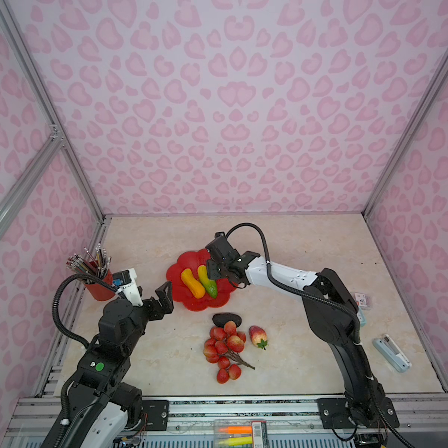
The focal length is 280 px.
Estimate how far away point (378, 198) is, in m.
1.20
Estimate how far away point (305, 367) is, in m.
0.83
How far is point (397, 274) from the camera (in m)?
1.08
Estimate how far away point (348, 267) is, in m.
1.06
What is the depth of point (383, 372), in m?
0.83
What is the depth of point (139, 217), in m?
1.24
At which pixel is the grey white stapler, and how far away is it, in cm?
(385, 344), 84.8 cm
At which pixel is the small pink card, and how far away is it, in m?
(361, 300), 0.940 m
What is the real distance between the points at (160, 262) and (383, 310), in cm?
81.2
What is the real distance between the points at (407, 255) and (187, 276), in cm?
80.6
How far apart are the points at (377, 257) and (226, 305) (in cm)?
63.4
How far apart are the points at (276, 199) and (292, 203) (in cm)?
8.1
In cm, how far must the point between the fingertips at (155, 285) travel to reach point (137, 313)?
12.5
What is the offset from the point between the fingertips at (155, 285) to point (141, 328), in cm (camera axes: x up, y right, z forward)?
-7.6, 0.0, -12.9
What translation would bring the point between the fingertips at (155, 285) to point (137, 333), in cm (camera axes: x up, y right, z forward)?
-8.0, -0.5, -14.7
